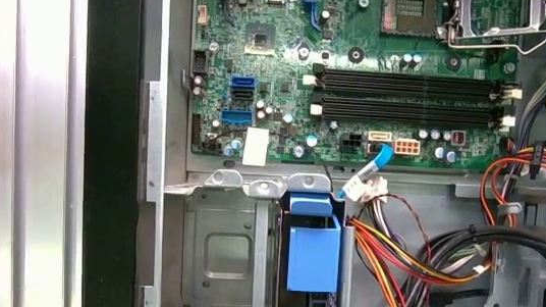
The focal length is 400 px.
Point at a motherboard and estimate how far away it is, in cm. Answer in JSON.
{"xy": [320, 49], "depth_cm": 29.9}
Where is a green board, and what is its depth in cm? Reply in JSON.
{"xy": [273, 14], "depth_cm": 29.6}
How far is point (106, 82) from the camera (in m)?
0.142
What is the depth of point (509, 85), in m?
0.292
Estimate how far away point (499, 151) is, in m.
0.310
